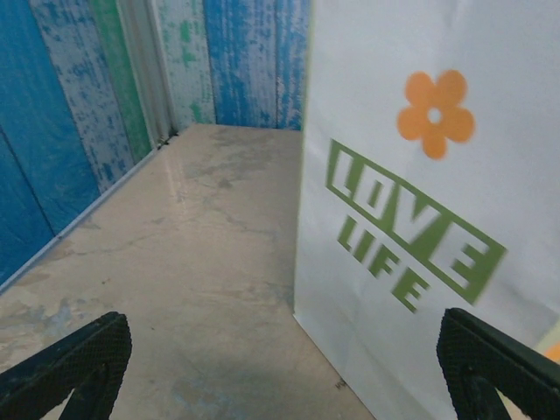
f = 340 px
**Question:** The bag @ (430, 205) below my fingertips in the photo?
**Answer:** no

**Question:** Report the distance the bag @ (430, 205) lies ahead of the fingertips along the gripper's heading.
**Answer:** 28 mm

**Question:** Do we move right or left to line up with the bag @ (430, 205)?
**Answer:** right

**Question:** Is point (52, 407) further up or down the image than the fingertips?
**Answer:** down

